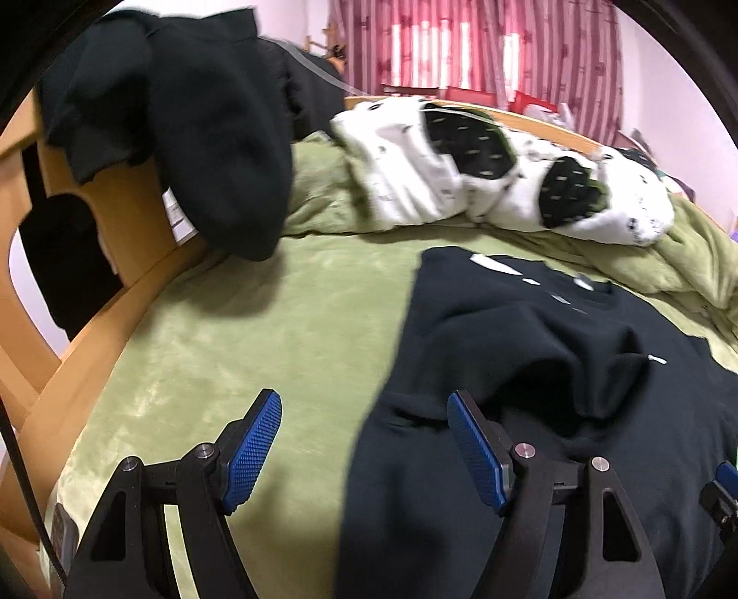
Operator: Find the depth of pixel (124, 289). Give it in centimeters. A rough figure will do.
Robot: That's 27 centimeters.
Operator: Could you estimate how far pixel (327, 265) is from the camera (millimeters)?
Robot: I'd estimate 403 millimeters.
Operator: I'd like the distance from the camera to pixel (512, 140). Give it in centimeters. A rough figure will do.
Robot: That's 37 centimeters.
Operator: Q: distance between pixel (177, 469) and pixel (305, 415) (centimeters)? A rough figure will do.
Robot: Approximately 17 centimeters.
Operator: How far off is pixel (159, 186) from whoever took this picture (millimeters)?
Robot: The depth is 284 millimeters.
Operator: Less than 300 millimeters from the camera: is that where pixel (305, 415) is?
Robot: Yes.
